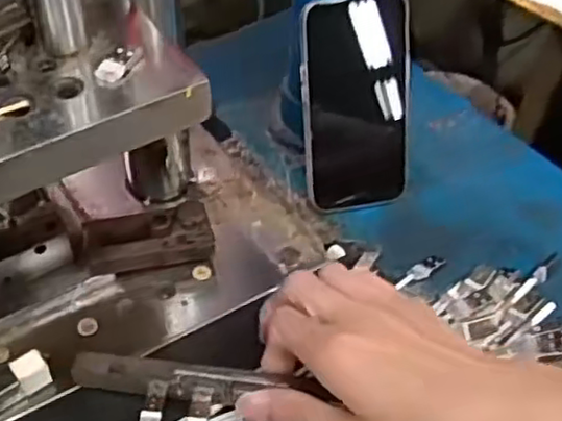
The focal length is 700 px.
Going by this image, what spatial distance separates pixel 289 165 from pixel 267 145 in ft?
0.11

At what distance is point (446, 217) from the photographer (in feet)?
1.77

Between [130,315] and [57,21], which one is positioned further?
[130,315]

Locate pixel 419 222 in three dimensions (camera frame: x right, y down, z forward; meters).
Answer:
(0.097, 0.010, 0.533)

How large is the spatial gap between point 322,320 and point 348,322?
0.02m

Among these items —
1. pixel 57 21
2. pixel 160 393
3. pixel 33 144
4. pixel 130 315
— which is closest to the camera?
pixel 33 144

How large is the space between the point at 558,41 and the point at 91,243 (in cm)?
66.9

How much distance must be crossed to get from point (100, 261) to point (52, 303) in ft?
0.15

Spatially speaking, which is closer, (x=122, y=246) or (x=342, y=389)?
(x=342, y=389)

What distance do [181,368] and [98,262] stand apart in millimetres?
101

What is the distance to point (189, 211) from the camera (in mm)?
485

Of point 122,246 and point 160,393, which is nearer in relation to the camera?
point 160,393

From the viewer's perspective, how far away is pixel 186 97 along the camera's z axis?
0.33 m

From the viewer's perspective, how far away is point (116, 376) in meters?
0.41

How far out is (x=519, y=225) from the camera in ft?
1.73

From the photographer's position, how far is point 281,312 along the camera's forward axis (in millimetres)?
392

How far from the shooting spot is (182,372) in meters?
0.41

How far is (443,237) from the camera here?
526 millimetres

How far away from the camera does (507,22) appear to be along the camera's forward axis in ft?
5.26

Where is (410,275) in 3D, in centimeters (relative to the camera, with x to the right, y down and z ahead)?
(8.5, 4.6, 49.7)

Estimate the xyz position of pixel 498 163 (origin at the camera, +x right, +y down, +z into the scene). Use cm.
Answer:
(16.0, -3.3, 57.0)

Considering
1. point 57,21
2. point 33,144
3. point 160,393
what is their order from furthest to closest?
1. point 160,393
2. point 57,21
3. point 33,144

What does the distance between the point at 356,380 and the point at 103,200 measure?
276 mm
